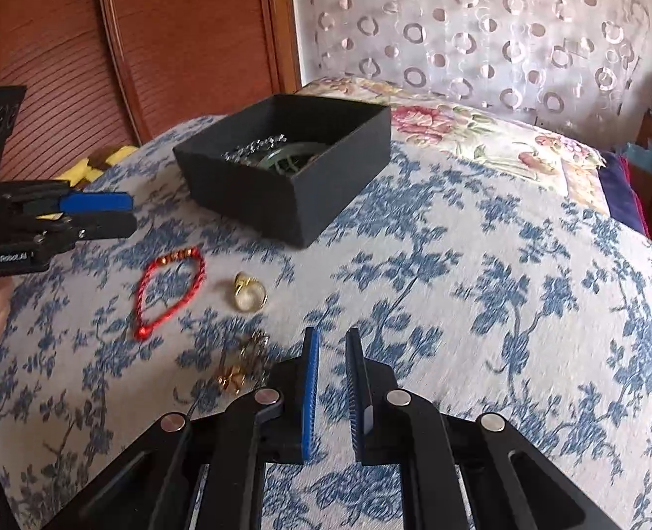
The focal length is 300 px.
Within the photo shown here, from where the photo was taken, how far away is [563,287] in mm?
156

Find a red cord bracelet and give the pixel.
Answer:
(171, 291)

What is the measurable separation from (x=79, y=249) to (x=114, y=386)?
17.7 cm

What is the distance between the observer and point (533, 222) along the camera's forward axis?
0.198 m

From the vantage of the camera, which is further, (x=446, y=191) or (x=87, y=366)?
(x=446, y=191)

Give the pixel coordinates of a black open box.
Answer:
(284, 192)

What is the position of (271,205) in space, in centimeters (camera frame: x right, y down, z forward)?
(-3.3, -3.6, 18.1)

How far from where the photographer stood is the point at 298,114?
0.889 feet

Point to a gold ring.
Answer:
(250,297)

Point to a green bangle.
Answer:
(284, 160)

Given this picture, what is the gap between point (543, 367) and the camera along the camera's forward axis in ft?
0.410

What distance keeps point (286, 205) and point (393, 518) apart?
170mm

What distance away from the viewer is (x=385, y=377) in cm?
9.2

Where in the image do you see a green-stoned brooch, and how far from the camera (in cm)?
[240,365], 14.7 cm

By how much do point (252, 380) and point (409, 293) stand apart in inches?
3.83

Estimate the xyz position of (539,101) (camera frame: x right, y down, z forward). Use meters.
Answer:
(1.331, -1.029, 1.350)

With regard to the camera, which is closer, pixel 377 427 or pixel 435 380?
pixel 377 427

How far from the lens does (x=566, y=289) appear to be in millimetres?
154

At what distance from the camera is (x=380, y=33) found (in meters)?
1.582

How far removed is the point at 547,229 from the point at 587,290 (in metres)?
0.061

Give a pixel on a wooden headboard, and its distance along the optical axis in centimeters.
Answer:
(161, 29), 64.6 centimeters

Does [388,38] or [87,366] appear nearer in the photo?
[87,366]

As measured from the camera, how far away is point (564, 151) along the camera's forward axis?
0.836m
